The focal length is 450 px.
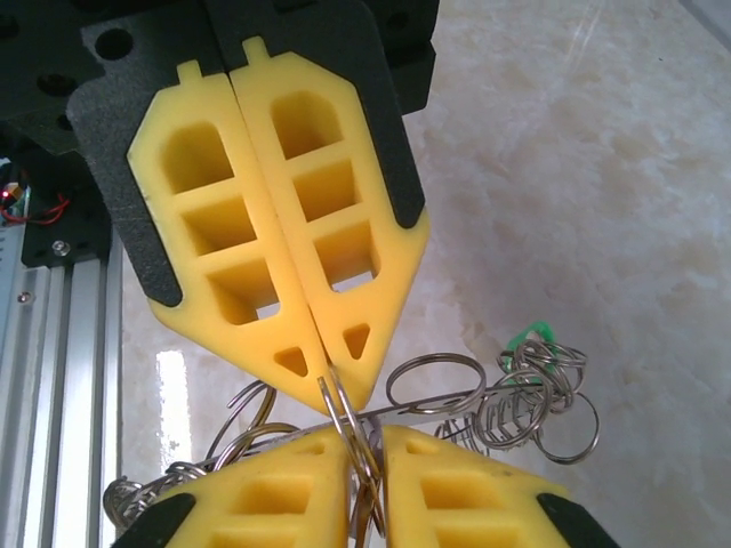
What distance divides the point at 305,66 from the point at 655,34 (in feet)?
2.149

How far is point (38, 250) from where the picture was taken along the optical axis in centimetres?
38.6

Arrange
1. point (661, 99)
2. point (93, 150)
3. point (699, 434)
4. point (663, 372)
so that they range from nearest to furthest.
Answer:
1. point (93, 150)
2. point (699, 434)
3. point (663, 372)
4. point (661, 99)

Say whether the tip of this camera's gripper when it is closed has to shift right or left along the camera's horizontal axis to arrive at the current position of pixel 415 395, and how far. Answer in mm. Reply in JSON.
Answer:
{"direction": "right", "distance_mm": 36}

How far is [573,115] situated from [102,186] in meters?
0.509

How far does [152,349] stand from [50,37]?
0.309 meters

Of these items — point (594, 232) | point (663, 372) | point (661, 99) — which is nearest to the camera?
point (663, 372)

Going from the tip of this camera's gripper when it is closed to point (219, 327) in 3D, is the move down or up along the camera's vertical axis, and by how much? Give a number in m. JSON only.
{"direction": "up", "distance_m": 0.027}

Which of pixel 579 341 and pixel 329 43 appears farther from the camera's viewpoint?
pixel 579 341

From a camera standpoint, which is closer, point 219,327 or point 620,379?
point 219,327

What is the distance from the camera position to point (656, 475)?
0.307 m

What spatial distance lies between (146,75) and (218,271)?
3.5 centimetres

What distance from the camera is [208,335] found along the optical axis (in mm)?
80

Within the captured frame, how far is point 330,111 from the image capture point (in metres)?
0.079

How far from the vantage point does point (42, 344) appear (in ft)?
1.166

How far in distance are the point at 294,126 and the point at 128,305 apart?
0.342 metres

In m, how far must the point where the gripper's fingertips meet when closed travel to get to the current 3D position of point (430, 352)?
0.263

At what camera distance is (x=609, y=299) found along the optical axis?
0.373 meters

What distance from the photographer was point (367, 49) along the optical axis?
78 mm

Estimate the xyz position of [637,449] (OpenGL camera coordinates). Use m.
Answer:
(0.193, -0.121, -0.316)

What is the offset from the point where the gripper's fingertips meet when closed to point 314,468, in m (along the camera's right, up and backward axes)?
(-0.009, 0.005, 0.022)

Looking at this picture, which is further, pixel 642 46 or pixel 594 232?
pixel 642 46

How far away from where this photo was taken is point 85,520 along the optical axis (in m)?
0.293

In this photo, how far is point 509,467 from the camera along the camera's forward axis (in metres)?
0.072

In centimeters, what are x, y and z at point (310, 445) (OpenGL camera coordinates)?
(-1.0, -3.0, -8.0)

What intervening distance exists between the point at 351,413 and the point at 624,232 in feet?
1.333

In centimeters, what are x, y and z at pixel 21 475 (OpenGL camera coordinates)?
(-23.8, -13.6, -30.7)
